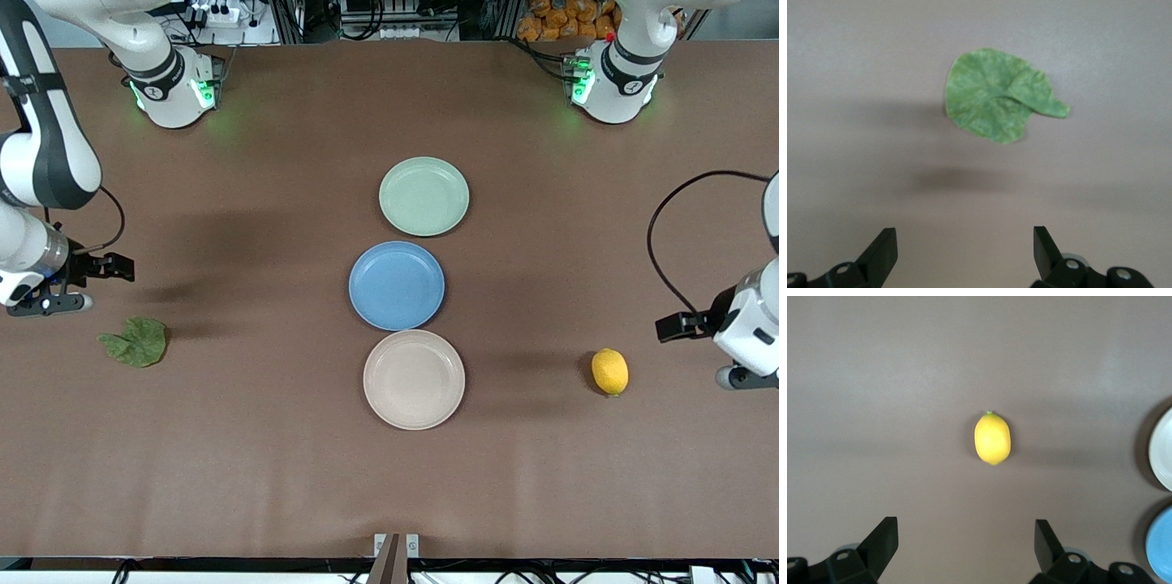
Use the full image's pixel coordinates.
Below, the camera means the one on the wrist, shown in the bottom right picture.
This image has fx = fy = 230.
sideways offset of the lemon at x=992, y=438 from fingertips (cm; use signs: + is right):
2.9
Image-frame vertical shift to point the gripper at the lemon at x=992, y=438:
up
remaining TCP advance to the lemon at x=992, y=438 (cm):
22.3
